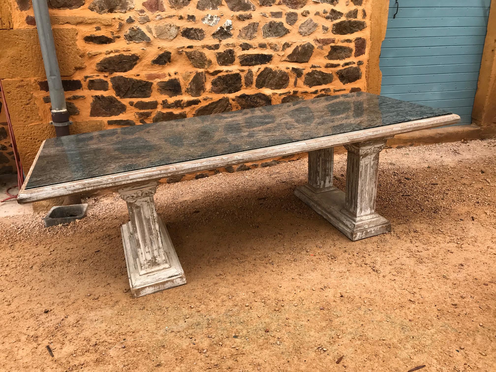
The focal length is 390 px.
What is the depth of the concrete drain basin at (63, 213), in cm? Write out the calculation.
Edge pixels: (44, 218), (86, 209)
True size ~ 35.4 cm
Size in pixels = sqrt((86 - 44)**2 + (218 - 209)**2) = 43 px
Depth = focal length * true size / size in pixels = 390 * 35.4 / 43 = 321.1 cm
